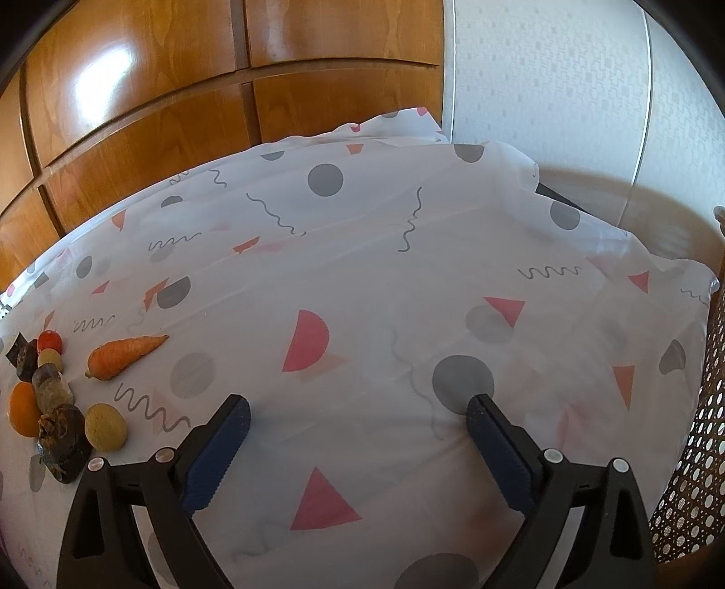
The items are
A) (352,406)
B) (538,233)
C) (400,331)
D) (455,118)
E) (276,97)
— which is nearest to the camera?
(352,406)

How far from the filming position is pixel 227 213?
0.238 metres

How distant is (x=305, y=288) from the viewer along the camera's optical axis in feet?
0.553

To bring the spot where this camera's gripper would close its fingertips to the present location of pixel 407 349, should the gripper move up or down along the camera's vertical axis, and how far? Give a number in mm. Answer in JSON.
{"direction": "up", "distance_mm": 20}

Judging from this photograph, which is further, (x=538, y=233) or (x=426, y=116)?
(x=426, y=116)

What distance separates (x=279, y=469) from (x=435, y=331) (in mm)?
100

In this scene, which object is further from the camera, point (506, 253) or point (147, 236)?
point (147, 236)

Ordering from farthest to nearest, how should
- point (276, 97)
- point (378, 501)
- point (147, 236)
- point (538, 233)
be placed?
point (276, 97) > point (147, 236) > point (538, 233) > point (378, 501)

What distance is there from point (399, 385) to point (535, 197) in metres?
0.213

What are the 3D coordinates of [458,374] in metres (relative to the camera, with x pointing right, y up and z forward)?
(0.048, -0.028, 0.124)

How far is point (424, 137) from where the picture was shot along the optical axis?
0.345 m

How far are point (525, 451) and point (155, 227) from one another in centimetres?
35.8

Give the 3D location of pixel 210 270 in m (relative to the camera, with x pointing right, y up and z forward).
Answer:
(-0.111, 0.035, 0.190)

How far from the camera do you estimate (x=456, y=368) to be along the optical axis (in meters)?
0.126

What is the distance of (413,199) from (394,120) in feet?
0.700

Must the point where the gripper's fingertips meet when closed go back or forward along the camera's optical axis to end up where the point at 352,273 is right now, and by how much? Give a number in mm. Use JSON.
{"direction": "forward", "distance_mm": 47}

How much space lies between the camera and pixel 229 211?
23.7cm

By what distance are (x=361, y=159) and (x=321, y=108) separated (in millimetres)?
267

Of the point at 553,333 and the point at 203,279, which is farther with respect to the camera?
the point at 203,279

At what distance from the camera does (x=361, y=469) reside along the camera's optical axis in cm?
9.6

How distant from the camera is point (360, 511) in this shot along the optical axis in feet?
0.276

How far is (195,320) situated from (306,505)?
0.419 feet

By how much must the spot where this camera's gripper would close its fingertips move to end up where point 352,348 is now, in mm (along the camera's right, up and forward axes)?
(-3, 21, 8)

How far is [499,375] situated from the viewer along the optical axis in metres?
0.121

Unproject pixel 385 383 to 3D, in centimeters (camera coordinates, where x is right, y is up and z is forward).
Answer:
(1.3, -3.0, 12.3)

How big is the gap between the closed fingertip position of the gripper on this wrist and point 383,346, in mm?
26

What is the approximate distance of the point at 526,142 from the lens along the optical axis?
1.122 feet
